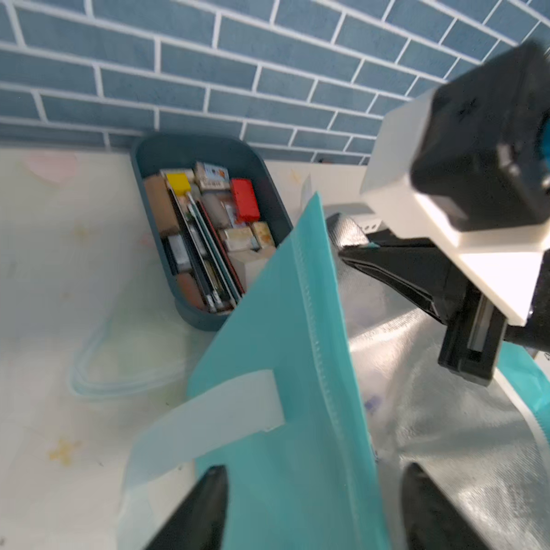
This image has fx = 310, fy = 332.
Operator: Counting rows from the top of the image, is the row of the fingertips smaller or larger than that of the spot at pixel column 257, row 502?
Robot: Smaller
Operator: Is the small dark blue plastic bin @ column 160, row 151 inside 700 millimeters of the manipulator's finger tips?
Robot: Yes
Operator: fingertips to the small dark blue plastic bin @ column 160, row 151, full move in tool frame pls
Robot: 195 millimeters left, then 63 millimeters up, then 364 millimeters forward
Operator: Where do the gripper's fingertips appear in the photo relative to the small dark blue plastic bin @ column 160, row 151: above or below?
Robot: Below
